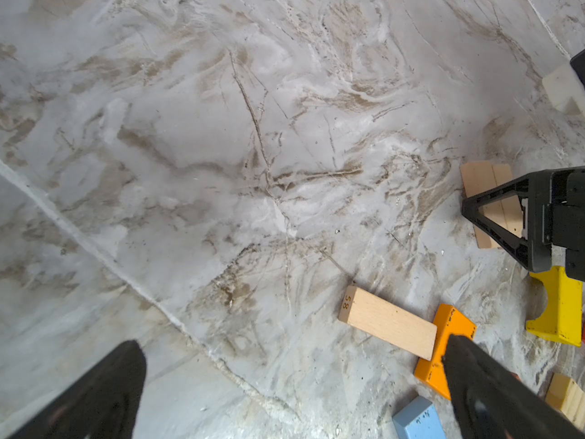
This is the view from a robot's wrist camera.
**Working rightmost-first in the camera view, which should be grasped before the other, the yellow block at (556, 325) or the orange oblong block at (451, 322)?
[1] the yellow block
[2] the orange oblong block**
[1] the yellow block

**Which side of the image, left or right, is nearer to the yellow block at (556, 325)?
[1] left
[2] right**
[2] right

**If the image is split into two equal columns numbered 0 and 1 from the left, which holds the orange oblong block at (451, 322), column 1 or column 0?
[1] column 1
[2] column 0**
[1] column 1

